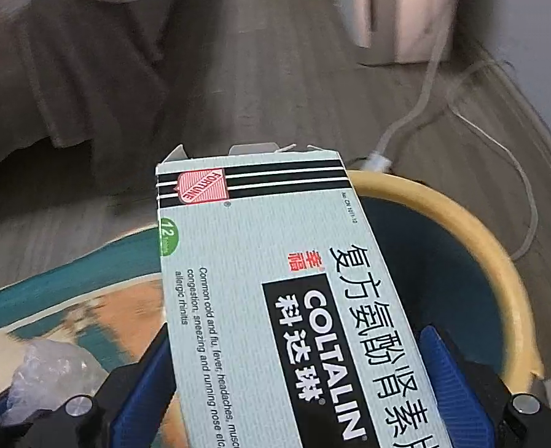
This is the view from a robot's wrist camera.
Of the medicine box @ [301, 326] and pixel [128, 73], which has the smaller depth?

medicine box @ [301, 326]

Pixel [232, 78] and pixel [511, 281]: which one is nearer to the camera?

pixel [511, 281]

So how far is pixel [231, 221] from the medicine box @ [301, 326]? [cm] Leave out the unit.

4.0

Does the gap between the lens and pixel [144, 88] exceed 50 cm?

yes

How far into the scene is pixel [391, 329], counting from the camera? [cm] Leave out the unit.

10.2

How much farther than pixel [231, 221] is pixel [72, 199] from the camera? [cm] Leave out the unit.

62.6

